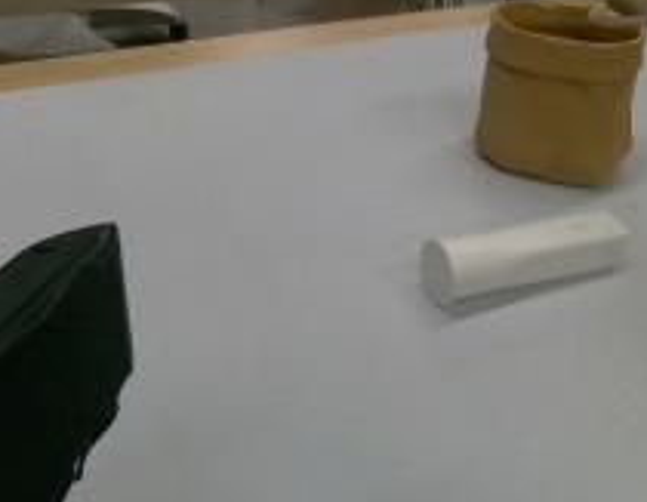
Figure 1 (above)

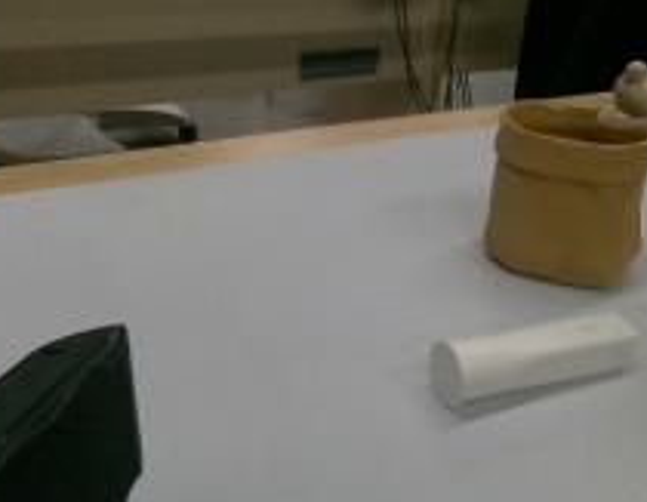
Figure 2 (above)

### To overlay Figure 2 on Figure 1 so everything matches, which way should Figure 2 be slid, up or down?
up

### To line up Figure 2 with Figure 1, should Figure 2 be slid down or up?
up

